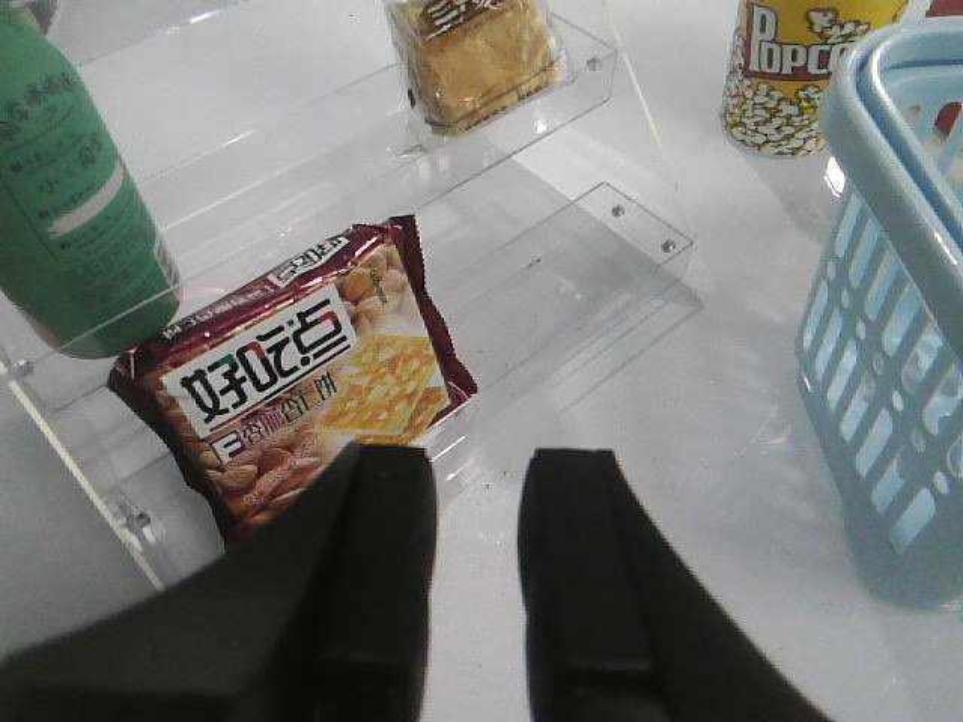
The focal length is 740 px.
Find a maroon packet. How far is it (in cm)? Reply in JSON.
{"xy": [325, 354], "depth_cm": 33.3}
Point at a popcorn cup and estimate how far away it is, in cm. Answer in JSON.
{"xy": [790, 44], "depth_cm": 48.2}
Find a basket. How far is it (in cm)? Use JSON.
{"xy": [880, 331], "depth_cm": 31.9}
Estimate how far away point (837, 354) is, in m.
0.37
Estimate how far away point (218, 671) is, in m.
0.06
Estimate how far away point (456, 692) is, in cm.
33.5
